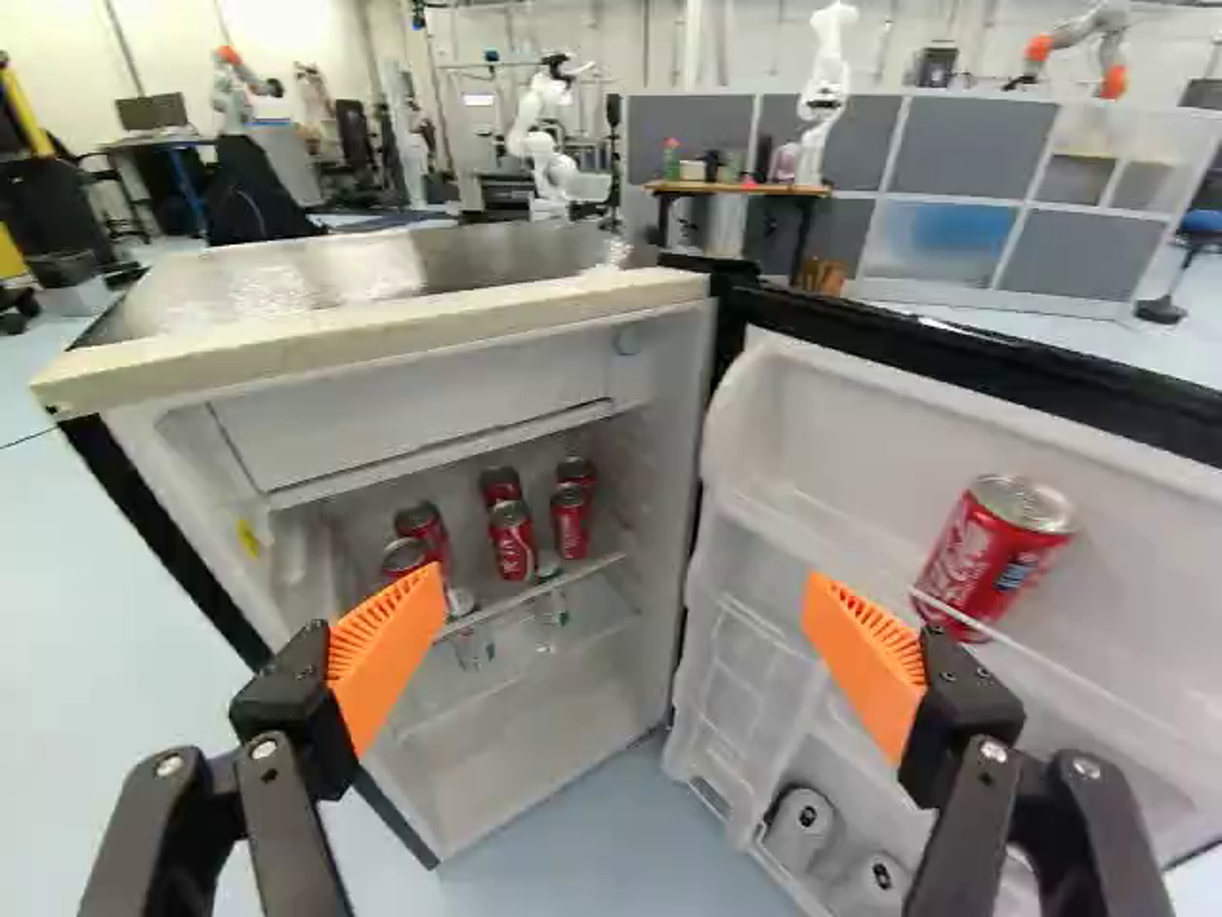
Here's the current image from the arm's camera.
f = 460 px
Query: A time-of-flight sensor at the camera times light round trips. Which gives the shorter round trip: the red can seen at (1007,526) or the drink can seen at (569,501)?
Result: the red can
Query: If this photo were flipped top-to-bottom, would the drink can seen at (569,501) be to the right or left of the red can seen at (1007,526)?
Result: left
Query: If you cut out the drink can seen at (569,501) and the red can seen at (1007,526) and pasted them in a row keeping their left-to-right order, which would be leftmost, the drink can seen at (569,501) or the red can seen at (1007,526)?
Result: the drink can
